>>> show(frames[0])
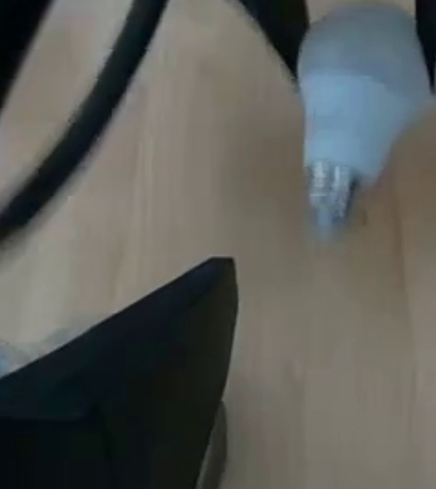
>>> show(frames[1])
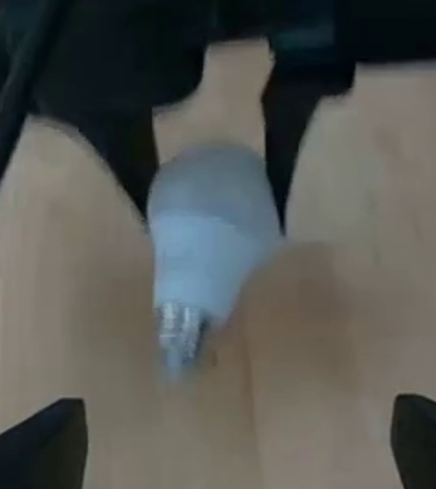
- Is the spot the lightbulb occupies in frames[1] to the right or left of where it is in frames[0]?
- left
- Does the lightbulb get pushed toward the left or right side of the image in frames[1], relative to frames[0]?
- left
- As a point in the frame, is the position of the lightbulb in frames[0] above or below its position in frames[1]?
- above
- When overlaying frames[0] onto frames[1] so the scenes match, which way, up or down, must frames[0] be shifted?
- down
